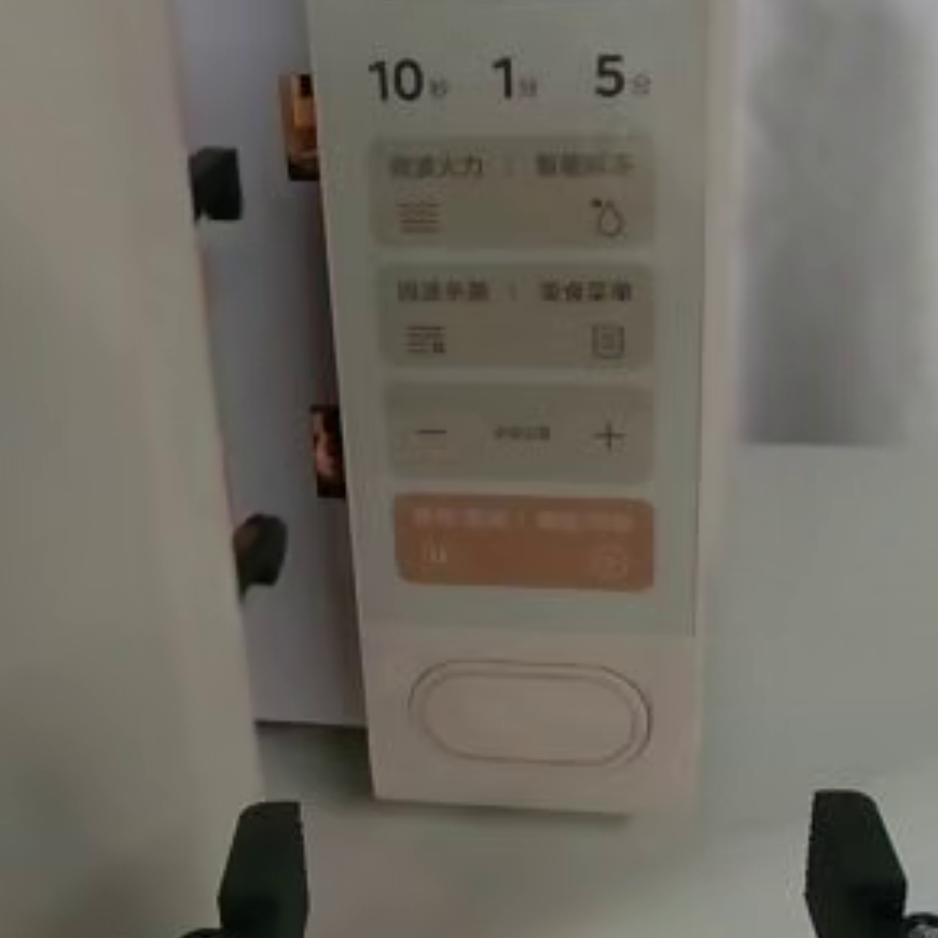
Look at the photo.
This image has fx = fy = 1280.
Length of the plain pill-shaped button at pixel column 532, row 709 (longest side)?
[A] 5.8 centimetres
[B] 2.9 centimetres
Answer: A
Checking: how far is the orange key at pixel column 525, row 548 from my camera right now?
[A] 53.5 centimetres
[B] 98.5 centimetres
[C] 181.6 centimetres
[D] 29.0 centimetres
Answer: D
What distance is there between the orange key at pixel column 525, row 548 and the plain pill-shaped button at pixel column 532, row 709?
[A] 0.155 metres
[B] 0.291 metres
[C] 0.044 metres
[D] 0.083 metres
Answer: C
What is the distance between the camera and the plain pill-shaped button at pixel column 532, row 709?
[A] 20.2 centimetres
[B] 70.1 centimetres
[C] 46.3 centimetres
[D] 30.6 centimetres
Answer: D
